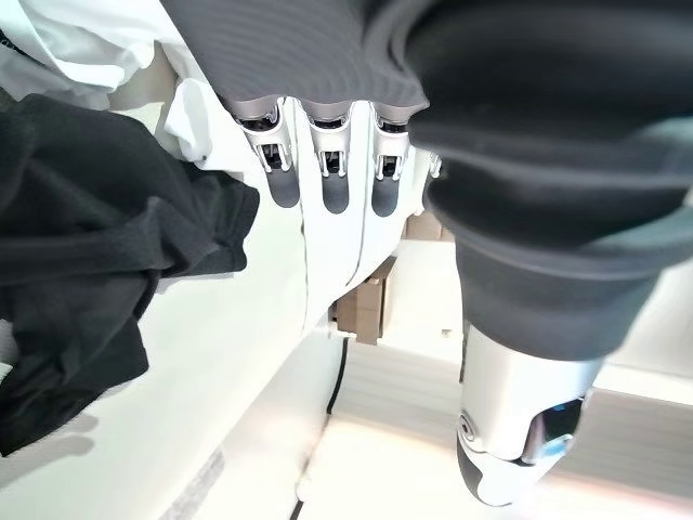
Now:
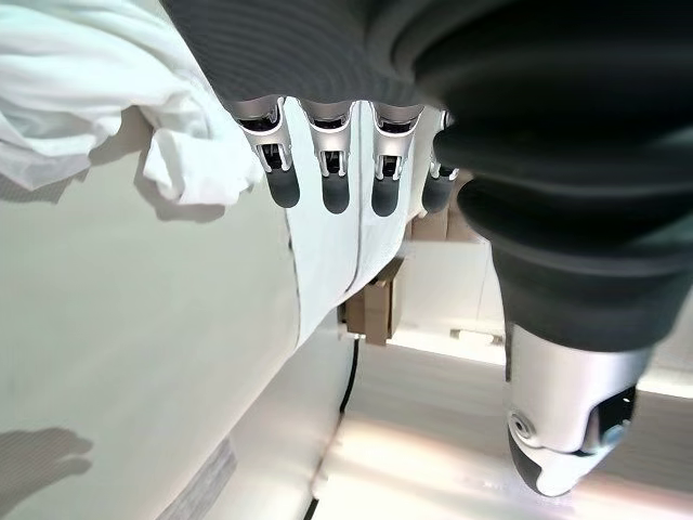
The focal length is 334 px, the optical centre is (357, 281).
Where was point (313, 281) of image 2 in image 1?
[321, 269]
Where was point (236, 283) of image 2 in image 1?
[251, 263]
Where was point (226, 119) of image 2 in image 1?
hidden
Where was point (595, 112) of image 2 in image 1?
on the gripper
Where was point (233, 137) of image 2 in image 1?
hidden
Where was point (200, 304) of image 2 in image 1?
[216, 282]
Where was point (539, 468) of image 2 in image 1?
on the gripper
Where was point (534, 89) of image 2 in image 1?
on the gripper
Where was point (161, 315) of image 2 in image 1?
[177, 290]
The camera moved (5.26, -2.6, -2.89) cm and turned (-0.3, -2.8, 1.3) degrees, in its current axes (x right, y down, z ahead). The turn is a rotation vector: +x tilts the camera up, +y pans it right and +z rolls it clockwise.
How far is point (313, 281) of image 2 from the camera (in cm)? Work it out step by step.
Match in image 1: (321, 269)
Lens distortion: small
Corrected for the turn = (321, 269) rotated by (0.3, 2.8, -1.3) degrees = (337, 268)
Shift in x = 337 - 313 = 24 px
Pixels from centre = 337 - 357 = -20 px
Depth = (focal length × move right - pixels from centre × move ahead) / shift = (334 × 5.26 - (-20) × (-2.89)) / 24 = (1756.84 - 57.8) / 24 = 1699.04 / 24 = 70.8 cm
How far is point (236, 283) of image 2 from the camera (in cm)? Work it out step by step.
Match in image 1: (251, 263)
Lens distortion: small
Corrected for the turn = (251, 263) rotated by (0.3, 2.8, -1.3) degrees = (268, 264)
Shift in x = 268 - 236 = 32 px
Pixels from centre = 268 - 357 = -89 px
Depth = (focal length × move right - pixels from centre × move ahead) / shift = (334 × 5.26 - (-89) × (-2.89)) / 32 = (1756.84 - 257.21) / 32 = 1499.63 / 32 = 46.9 cm
